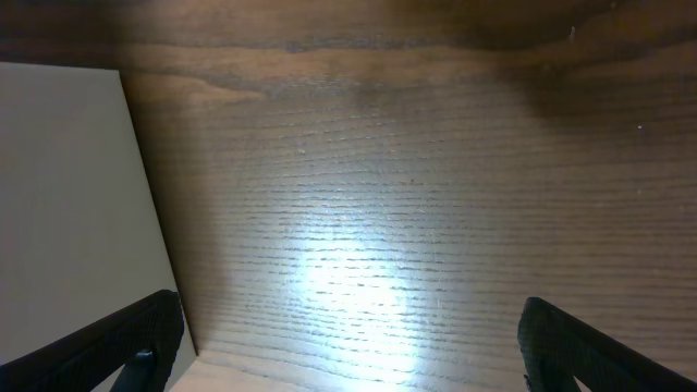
Q: Along the viewing direction, how far away is point (x=123, y=213)? Reply in plain English.
A: It's roughly 18.9 centimetres from the lens.
Q: Quick one: depth of point (x=656, y=299)? Reply in plain English.
A: Its depth is about 16.4 centimetres.
Q: Distance of point (x=658, y=127) from the lens? Reply in plain English.
A: 14.6 centimetres.
Q: what depth is point (x=354, y=364) at
Reply in plain English.
A: Approximately 21.1 centimetres.
Q: Along the viewing direction, how far away is point (x=306, y=344)? Reply in plain English.
A: Approximately 21.5 centimetres.
